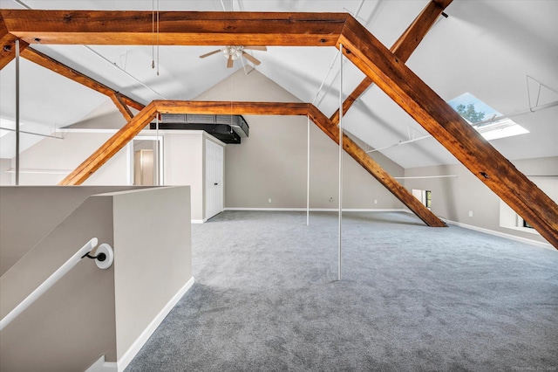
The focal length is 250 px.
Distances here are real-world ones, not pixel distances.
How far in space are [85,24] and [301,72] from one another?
448 centimetres

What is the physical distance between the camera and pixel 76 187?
6.47 ft

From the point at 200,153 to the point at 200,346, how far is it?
16.2ft

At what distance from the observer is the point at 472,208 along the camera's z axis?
5105 millimetres

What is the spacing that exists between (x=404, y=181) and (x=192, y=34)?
751 centimetres

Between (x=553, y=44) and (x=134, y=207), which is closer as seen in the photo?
(x=134, y=207)

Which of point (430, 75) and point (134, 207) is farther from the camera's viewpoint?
point (430, 75)

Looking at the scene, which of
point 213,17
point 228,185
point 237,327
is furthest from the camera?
point 228,185

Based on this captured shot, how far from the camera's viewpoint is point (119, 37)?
2314 mm

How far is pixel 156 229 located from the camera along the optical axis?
184 cm

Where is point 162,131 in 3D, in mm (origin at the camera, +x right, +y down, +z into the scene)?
(-2772, -1298, 5949)

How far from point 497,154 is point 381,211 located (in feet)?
19.0

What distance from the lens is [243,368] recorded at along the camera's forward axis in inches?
55.2

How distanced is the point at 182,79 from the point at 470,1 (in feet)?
20.4

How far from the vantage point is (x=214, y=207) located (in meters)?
6.85

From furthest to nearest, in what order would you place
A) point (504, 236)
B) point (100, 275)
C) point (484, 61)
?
point (504, 236), point (484, 61), point (100, 275)

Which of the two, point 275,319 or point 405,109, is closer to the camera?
point 275,319

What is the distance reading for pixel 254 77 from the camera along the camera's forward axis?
8047 millimetres

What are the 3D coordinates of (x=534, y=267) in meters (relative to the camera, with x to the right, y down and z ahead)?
(3.02, 0.96, 2.96)

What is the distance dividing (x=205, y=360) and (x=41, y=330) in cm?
89

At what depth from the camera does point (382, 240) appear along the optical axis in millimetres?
4230

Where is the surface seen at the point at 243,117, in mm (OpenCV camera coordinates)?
(-1067, -2068, 7547)

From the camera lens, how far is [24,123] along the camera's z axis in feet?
18.2
